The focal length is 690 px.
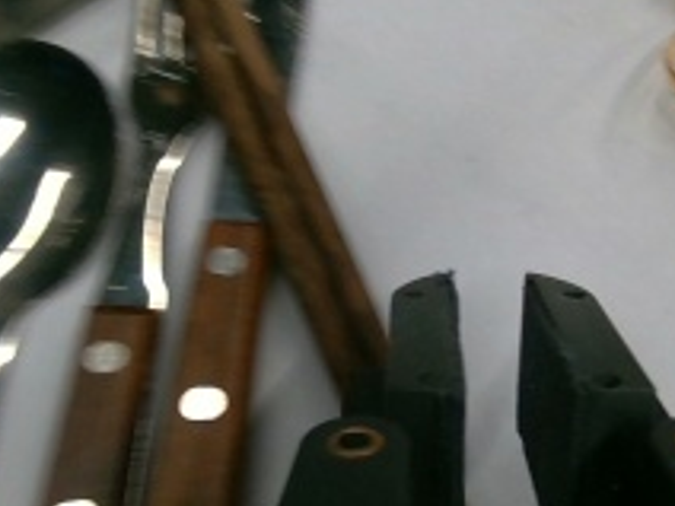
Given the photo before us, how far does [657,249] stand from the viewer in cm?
14.0

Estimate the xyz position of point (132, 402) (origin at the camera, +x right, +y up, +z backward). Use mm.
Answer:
(-35, -26, -123)

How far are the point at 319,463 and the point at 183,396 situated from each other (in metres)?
0.058

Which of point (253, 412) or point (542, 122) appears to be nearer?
point (253, 412)

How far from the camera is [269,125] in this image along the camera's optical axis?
14.8cm

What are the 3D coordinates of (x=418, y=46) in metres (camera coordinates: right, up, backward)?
(0.020, 0.050, -0.168)

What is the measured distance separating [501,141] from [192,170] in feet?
0.223

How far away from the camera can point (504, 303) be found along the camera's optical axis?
0.447 ft

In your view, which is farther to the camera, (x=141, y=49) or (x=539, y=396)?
(x=141, y=49)

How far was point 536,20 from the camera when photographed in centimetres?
17.2

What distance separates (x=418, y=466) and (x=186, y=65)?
4.65 inches

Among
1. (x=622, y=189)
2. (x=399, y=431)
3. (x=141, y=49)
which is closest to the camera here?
(x=399, y=431)

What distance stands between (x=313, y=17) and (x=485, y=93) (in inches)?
1.83

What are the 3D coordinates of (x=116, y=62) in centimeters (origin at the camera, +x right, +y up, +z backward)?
(-5.0, 4.4, -16.8)

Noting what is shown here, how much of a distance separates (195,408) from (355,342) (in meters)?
0.029

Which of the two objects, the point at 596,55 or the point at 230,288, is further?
the point at 596,55

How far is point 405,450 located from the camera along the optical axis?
67 mm

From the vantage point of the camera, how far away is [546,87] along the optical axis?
0.162 metres

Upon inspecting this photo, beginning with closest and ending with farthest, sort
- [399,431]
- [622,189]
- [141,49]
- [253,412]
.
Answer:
[399,431]
[253,412]
[622,189]
[141,49]

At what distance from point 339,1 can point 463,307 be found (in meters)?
0.086

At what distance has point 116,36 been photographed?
0.172 m

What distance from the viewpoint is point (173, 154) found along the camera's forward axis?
15.3cm

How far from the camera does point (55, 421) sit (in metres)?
0.129
